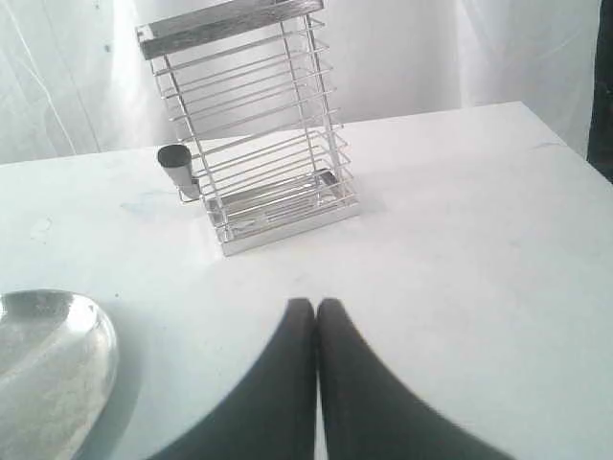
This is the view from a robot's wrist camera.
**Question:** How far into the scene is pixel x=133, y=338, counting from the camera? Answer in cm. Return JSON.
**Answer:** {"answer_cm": 38.2}

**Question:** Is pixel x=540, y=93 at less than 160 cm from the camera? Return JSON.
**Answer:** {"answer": true}

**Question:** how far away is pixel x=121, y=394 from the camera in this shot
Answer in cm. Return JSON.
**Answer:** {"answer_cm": 33.4}

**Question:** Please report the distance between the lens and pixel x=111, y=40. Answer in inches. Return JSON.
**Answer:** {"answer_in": 29.7}

